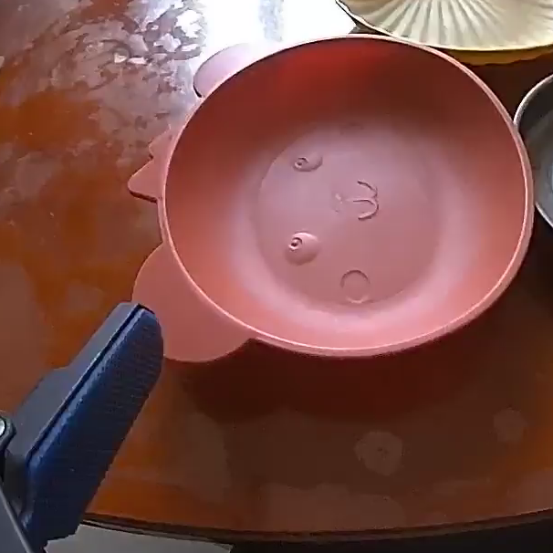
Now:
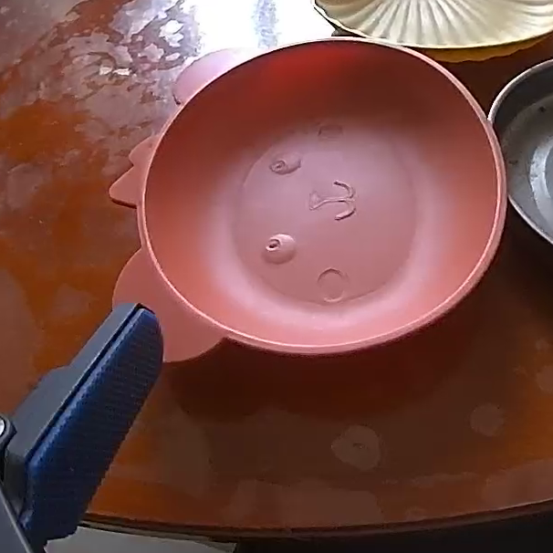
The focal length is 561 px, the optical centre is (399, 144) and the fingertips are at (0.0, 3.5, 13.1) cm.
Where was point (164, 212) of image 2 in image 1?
[184, 207]
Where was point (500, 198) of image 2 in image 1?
[527, 203]
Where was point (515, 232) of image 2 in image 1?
[539, 238]
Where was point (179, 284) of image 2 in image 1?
[201, 281]
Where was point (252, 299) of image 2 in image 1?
[275, 299]
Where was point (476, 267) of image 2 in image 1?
[505, 273]
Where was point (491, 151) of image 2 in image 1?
[517, 155]
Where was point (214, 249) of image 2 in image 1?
[235, 246]
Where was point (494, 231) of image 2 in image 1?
[522, 236]
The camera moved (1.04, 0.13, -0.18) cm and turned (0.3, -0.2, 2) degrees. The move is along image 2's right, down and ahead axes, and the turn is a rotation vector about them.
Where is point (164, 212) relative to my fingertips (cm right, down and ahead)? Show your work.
Match in image 1: (184, 207)
Lens distortion: too large to triangulate
Estimated depth ≈ 19.1 cm
Right of the camera ≈ -8.6 cm
Down from the camera ≈ 2.5 cm
Offset = (right, down, depth) - fingertips = (-8.6, 2.5, 19.1) - (0.0, 3.5, 13.1) = (-8.6, -1.0, 6.0) cm
Between the fingers? no
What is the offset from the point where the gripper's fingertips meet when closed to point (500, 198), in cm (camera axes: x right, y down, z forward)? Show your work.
Match in image 1: (527, 203)
Lens distortion: small
Corrected for the turn = (527, 203) rotated by (-0.3, 0.2, -2) degrees = (531, 201)
Shift in x = 531 - 500 = 31 px
Pixels from centre = 531 - 399 = 132 px
Depth = (focal length × move right - pixels from centre × move ahead) / shift = (561 × 1.04 - 132 × (-0.18)) / 31 = (583.44 - (-23.76)) / 31 = 607.2 / 31 = 19.6 cm
Right of the camera = (x - centre x) × depth / focal length = (500 - 399) × 19.6 / 561 = 3.5 cm
Down from the camera = (y - centre y) × depth / focal length = (198 - 144) × 19.6 / 561 = 1.9 cm
Offset = (right, down, depth) - fingertips = (3.5, 1.9, 19.6) - (0.0, 3.5, 13.1) = (3.5, -1.6, 6.5) cm
Between the fingers? no
